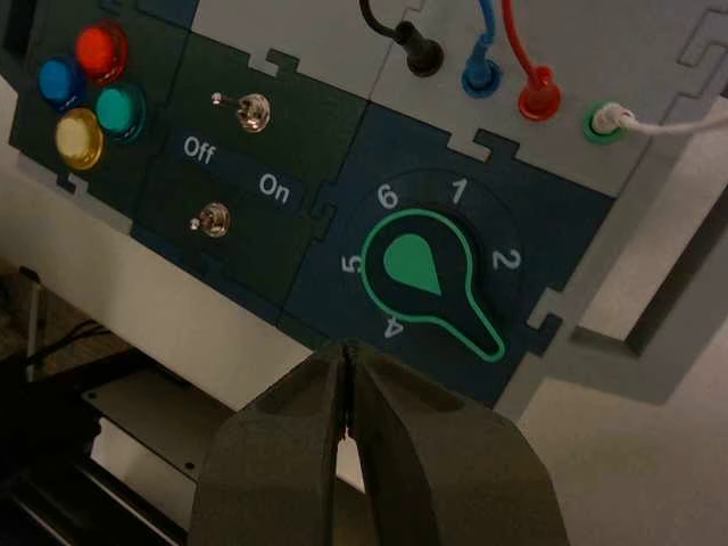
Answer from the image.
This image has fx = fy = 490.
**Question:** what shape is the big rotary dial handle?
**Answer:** teardrop, round with a pointed end

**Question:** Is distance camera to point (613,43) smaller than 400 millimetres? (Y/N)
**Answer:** Y

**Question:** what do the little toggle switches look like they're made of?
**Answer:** They look like shiny metal.

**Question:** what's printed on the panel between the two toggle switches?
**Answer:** The words "Off" and "On" are printed there in light lettering.

